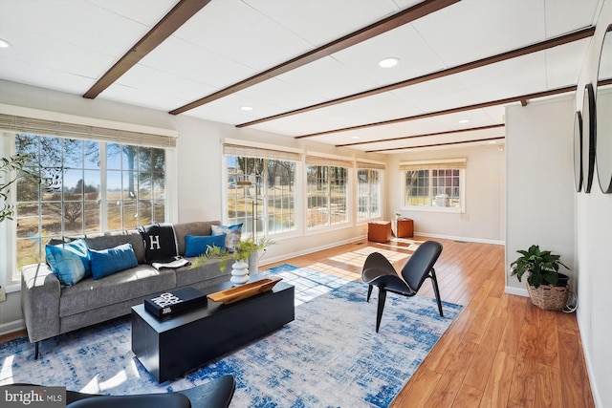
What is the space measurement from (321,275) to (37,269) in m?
3.26

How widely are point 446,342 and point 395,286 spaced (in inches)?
24.0

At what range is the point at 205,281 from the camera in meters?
3.46

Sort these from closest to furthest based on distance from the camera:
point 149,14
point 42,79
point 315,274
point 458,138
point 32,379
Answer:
1. point 149,14
2. point 32,379
3. point 42,79
4. point 315,274
5. point 458,138

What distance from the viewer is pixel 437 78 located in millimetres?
2707

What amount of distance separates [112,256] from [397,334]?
9.36 feet

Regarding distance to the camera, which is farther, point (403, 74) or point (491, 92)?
point (491, 92)

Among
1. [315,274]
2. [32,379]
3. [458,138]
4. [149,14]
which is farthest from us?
[458,138]

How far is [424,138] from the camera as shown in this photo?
225 inches

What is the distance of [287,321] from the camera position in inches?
110

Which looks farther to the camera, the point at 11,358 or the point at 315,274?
the point at 315,274

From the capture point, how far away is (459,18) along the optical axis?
1.77 metres

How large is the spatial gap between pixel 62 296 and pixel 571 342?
14.2ft

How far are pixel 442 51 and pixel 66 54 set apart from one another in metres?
2.86

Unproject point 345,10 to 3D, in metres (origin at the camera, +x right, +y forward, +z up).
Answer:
(0.23, 1.69, 1.12)

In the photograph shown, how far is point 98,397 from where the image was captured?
3.95 ft

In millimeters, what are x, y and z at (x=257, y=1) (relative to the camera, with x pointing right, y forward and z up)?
(-266, 1623, 1118)

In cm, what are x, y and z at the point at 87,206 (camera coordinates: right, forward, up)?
(-248, 334, -3)

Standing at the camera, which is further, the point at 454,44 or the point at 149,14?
the point at 454,44

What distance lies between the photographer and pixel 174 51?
7.23ft

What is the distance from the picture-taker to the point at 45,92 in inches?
117

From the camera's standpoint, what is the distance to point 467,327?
9.28ft

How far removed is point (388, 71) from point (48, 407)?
294 centimetres
